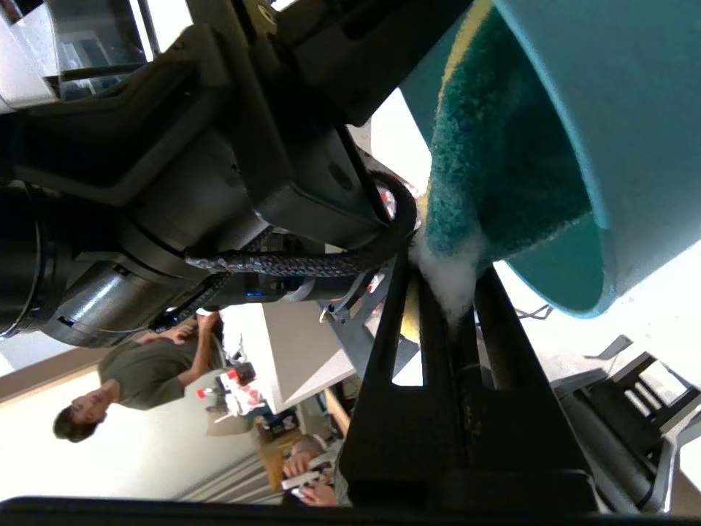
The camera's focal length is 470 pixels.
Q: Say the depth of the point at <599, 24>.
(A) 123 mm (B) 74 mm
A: B
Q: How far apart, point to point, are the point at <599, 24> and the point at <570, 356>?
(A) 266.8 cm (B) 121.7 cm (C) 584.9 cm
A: B
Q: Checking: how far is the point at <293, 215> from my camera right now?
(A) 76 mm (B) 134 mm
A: B
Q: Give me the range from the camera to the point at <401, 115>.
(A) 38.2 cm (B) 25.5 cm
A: A
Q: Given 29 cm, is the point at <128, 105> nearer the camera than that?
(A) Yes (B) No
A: A
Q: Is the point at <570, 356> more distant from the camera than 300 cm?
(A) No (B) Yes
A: A
